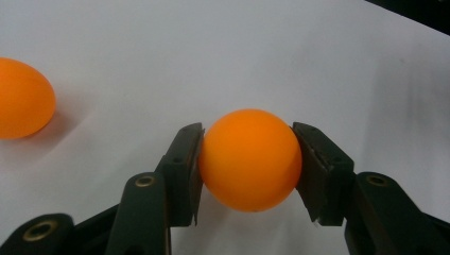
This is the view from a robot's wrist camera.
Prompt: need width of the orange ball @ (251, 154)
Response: 3.3 centimeters

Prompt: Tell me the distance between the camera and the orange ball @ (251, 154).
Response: Approximately 6.7 centimeters.

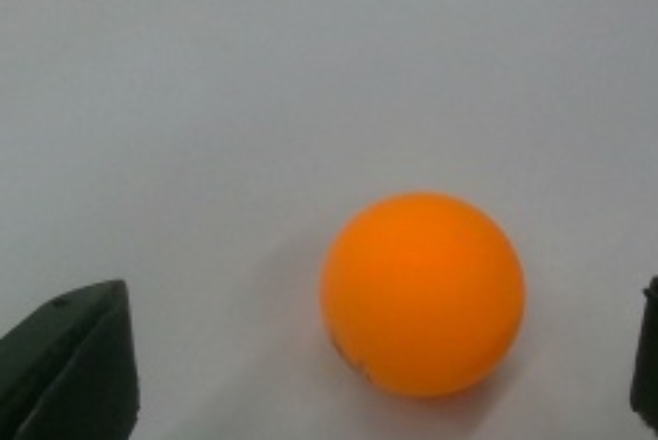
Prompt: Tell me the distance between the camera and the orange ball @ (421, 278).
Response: Approximately 10.6 centimeters.

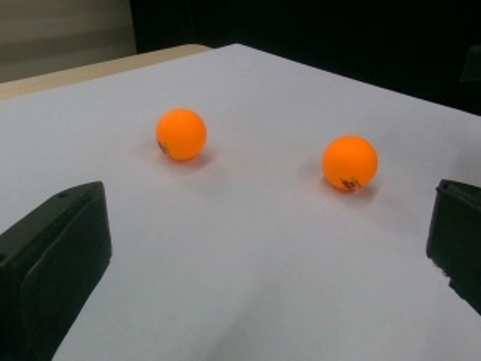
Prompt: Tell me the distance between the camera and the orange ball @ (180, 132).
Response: Approximately 25.3 centimeters.

